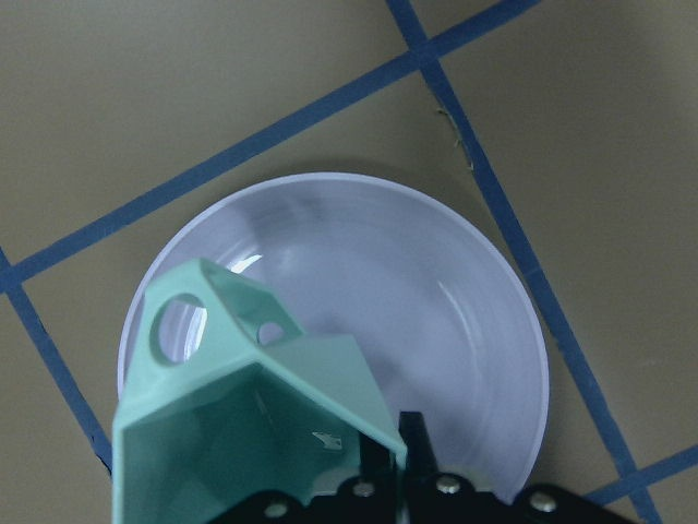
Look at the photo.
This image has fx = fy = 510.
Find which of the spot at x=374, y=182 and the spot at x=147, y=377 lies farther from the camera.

The spot at x=374, y=182

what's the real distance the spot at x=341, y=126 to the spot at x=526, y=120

About 88 mm

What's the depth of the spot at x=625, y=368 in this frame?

About 251 mm

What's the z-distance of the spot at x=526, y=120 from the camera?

About 241 mm

